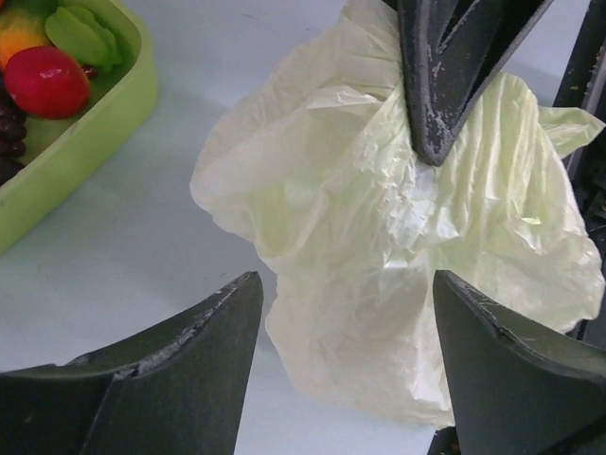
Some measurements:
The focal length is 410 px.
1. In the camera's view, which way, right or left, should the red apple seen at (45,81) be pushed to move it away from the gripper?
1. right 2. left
2
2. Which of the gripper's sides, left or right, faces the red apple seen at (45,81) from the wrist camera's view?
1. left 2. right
1
